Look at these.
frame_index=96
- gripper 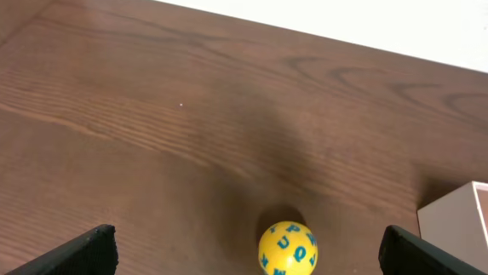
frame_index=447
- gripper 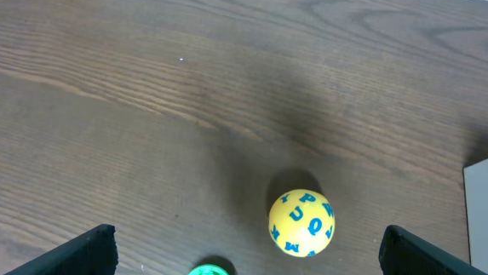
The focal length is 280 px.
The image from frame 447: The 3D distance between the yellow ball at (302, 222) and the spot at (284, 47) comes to 27 cm.
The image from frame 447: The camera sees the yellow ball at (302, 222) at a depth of 25 cm.
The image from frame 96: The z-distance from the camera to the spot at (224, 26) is 57 cm.
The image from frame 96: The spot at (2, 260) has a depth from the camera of 32 cm.
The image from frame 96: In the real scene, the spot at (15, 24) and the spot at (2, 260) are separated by 45 cm, point to point.
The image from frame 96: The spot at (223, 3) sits 57 cm from the camera.
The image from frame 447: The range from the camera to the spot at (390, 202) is 32 cm.
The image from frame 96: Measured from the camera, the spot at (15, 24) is 54 cm away.
